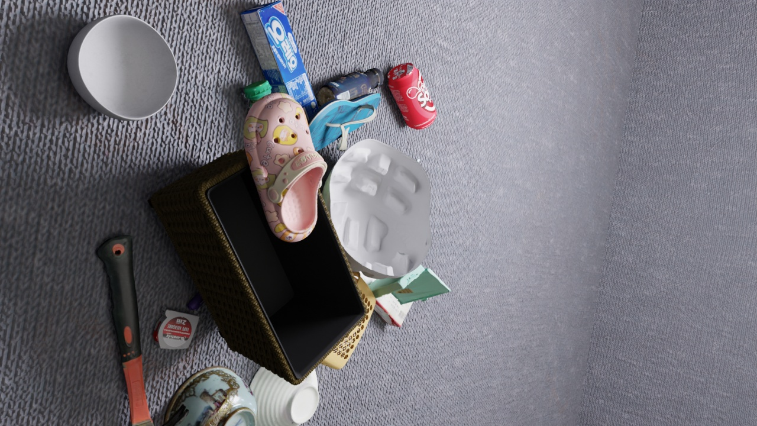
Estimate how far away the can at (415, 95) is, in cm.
122.2
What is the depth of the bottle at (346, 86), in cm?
108.1
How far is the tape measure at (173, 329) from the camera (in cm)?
85.9
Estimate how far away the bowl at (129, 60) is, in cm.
72.3
